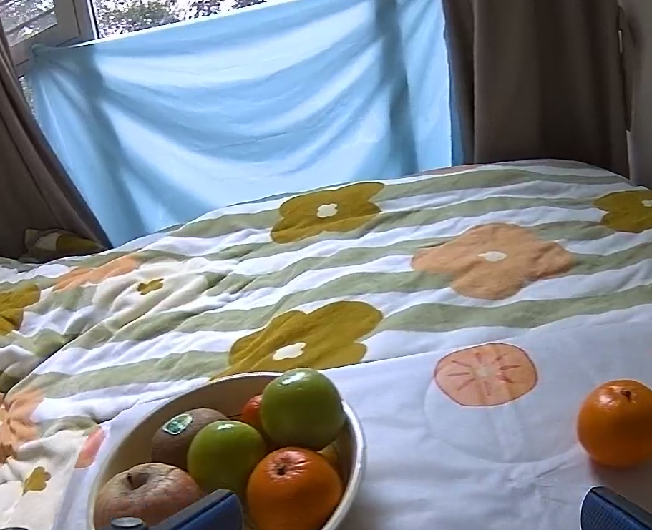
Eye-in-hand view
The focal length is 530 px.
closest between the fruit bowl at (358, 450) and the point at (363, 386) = The fruit bowl at (358, 450).
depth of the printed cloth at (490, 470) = 30.9 centimeters.
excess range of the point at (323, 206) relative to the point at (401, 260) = 29.7 centimeters.
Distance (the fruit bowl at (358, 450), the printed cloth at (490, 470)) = 8.8 centimeters.
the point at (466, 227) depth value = 104.8 centimeters.
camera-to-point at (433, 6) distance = 146.0 centimeters.
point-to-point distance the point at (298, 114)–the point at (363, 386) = 130.1 centimeters.
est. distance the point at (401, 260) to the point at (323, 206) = 35.7 centimeters.
